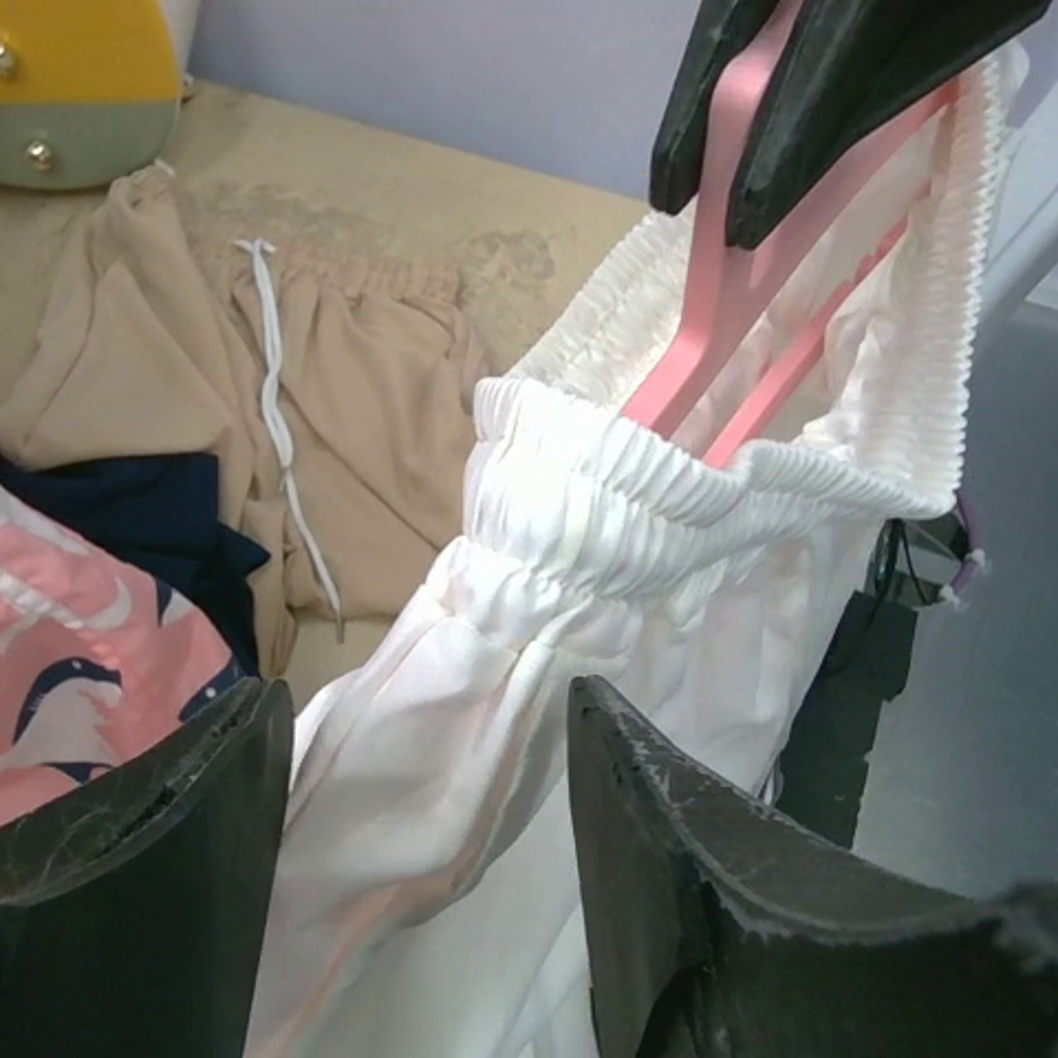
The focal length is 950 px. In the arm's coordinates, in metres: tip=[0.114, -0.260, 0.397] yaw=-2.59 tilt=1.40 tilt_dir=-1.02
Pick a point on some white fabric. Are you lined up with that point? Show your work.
White fabric: at (653, 571)
Where the gripper would land if lowered straight down: (427, 698)
Gap right in the picture ≈ 0.037 m
Gap up in the picture ≈ 0.020 m
Picture right, in the arm's axes = (cos(yaw), sin(yaw)) = (cos(-2.59), sin(-2.59)) = (-0.852, -0.524)
Picture up, in the arm's axes = (-sin(yaw), cos(yaw)) = (0.524, -0.852)
Move = gap right × picture right + gap up × picture up = 0.037 × (-0.852, -0.524) + 0.020 × (0.524, -0.852) = (-0.021, -0.036) m
Goal = tip + move = (0.114, -0.260) + (-0.021, -0.036) = (0.093, -0.296) m
Distance to move = √((-0.021)² + (-0.036)²) = 0.042 m
Lined up (within 0.02 m)? 0.042 ≥ 0.02, so no
